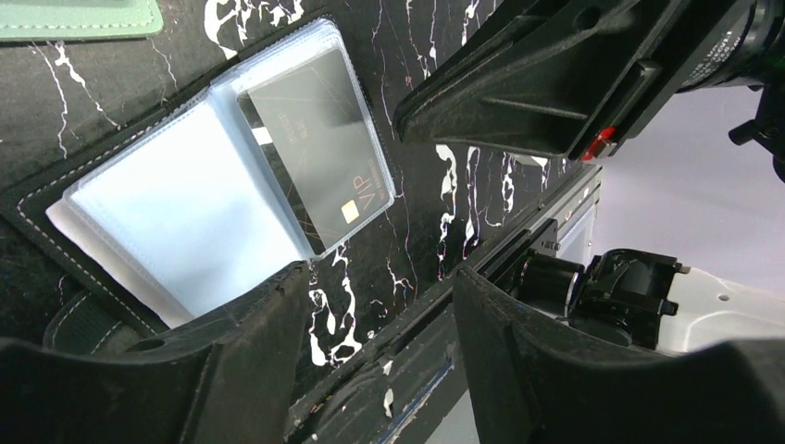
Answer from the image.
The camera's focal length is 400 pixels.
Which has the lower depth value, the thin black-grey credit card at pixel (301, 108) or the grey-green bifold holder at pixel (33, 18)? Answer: the grey-green bifold holder
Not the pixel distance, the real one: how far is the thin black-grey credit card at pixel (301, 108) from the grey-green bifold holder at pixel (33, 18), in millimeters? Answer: roughly 89mm
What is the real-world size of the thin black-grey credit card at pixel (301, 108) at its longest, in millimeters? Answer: roughly 83mm
